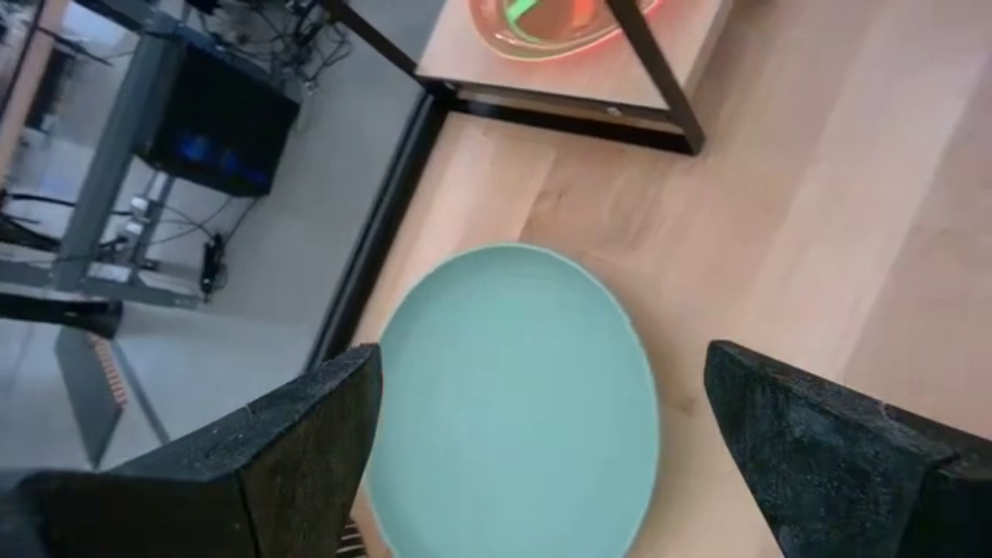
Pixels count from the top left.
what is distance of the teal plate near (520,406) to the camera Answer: 0.293 m
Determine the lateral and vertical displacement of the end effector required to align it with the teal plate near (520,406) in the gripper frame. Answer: right by 0.001 m, down by 0.112 m
